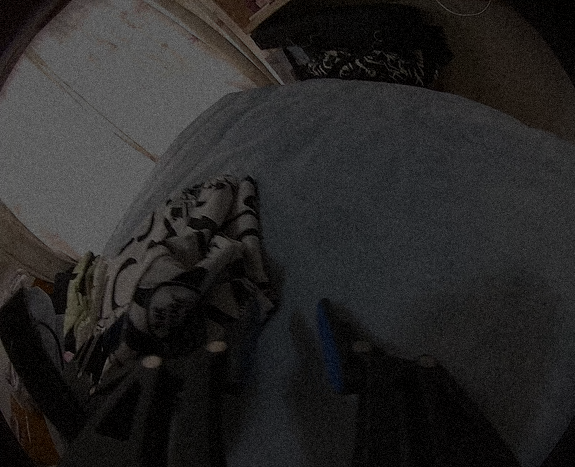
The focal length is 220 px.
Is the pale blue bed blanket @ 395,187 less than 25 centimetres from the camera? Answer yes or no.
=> yes
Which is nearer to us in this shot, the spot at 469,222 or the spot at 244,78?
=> the spot at 469,222
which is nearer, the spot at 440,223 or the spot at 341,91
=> the spot at 440,223
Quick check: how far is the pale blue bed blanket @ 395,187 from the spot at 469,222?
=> 6.3 centimetres
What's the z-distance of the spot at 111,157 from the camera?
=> 91.8 centimetres
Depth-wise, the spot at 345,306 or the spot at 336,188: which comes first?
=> the spot at 345,306
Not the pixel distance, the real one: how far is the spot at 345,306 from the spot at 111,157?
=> 146.5 centimetres
